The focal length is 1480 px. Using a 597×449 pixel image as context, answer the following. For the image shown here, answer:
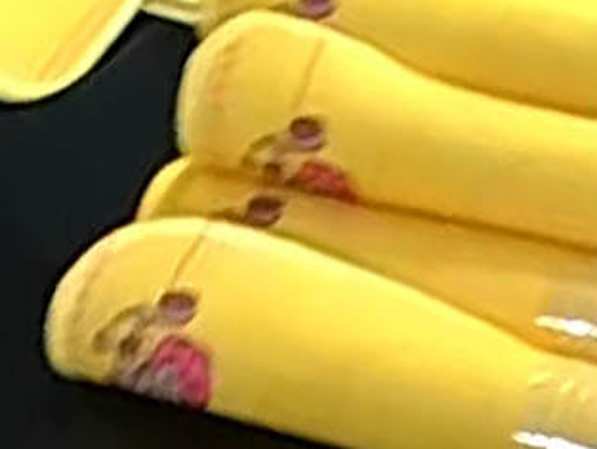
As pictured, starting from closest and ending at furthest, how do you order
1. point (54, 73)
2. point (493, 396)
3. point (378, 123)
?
1. point (493, 396)
2. point (378, 123)
3. point (54, 73)

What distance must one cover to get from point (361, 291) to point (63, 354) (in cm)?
14.4

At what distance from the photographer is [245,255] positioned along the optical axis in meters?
0.69

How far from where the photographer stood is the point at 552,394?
622 mm

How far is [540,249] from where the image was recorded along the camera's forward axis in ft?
2.20

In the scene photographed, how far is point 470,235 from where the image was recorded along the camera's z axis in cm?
68.4

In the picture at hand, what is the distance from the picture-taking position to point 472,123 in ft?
2.27

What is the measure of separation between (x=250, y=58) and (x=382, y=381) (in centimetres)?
17.4

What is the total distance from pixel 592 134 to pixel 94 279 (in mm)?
236

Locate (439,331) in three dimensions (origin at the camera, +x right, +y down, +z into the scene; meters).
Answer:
(0.062, 0.047, 0.647)

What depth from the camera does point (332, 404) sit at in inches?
25.61

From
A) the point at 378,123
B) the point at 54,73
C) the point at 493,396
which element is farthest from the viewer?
the point at 54,73

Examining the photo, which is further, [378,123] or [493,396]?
[378,123]

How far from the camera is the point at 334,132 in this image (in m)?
0.70

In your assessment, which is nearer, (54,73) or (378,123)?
(378,123)

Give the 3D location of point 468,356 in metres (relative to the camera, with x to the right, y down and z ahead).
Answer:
(0.073, 0.057, 0.636)

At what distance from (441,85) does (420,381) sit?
14.9cm

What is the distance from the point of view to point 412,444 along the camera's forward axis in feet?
2.10

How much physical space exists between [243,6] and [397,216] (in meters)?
0.14

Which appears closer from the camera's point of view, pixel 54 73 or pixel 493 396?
pixel 493 396

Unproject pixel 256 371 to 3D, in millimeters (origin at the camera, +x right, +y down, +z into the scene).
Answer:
(-18, 64, 660)

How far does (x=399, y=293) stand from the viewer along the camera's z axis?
66.3 centimetres

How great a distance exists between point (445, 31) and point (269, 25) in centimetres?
8.4
